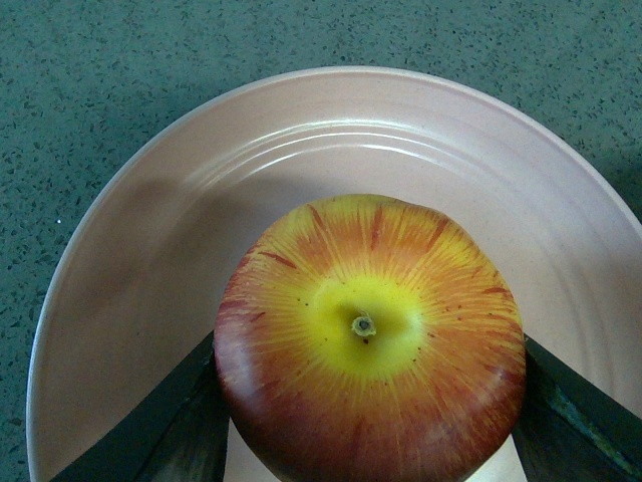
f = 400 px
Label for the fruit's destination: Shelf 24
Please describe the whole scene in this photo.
An apple is seen from above, with its short stem facing the camera and a round plate beneath it. Dark gripper fingers are on either side of the apple. The plate rests on a speckled surface.
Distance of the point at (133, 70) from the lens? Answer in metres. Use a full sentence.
The point at (133, 70) lies at roughly 0.181 m from the camera.
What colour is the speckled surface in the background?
Greyish green
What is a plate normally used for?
Holding or serving food
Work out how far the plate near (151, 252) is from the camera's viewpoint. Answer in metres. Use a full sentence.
Measured from the camera, the plate near (151, 252) is 0.137 m away.
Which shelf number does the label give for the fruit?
24
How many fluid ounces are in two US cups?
16 fluid ounces
